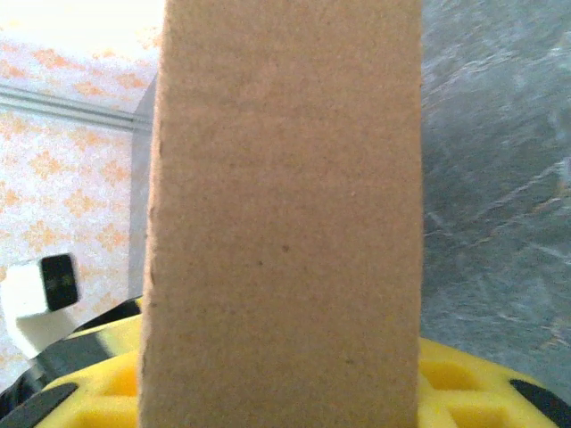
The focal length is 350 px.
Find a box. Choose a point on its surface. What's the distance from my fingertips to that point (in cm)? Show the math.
Where the fingertips would meet: pixel (290, 342), depth ≈ 9.3 cm
Box: pixel (285, 223), depth ≈ 5.3 cm
Ahead = object depth - fingertip depth = 5.3 - 9.3 = -4.0 cm
Right of the fingertips ≈ -0.1 cm
Down from the fingertips ≈ -3.3 cm
Straight-line distance = √(ahead² + right² + down²) = √((-4.0)² + (-0.1)² + (-3.3)²) = 5.2 cm
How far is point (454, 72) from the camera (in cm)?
16.4
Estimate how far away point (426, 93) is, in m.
0.176
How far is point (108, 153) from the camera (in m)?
0.759
